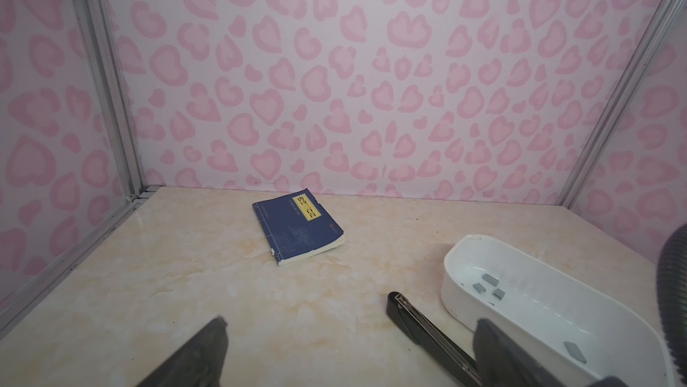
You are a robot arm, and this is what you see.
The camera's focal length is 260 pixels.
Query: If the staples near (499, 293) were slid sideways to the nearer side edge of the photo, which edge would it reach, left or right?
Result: right
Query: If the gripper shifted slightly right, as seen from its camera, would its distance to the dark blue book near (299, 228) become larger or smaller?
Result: larger
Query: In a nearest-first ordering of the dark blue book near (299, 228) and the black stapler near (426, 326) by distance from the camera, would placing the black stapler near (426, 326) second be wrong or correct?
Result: wrong
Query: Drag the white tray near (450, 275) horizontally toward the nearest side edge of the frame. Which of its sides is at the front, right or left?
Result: right
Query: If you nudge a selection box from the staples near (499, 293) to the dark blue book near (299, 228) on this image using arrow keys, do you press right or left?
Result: left
